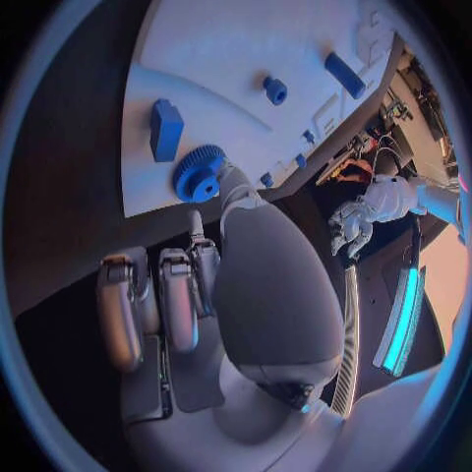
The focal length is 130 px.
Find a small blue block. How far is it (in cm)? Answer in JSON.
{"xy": [166, 120], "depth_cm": 5.1}
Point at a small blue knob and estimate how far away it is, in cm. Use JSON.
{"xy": [275, 90], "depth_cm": 6.4}
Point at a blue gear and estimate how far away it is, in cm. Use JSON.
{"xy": [194, 181], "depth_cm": 11.7}
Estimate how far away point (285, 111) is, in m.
0.116
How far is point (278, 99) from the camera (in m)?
0.071
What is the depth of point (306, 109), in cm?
12.7
